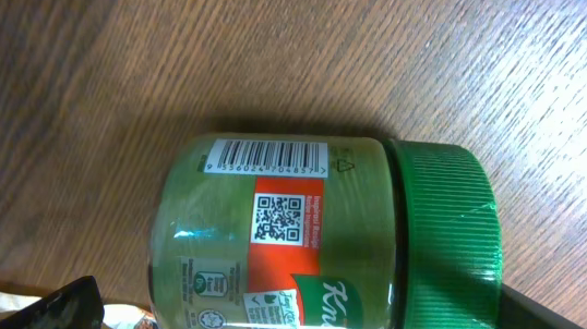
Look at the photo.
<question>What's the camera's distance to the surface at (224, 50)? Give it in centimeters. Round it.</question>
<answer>~13 cm</answer>
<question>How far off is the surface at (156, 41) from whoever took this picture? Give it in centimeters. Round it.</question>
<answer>~13 cm</answer>
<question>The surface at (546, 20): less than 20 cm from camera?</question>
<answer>yep</answer>
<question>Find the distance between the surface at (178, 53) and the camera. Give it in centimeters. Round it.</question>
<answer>~13 cm</answer>
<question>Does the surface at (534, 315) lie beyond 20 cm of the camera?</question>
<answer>nope</answer>
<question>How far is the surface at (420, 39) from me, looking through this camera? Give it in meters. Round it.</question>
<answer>~0.12 m</answer>
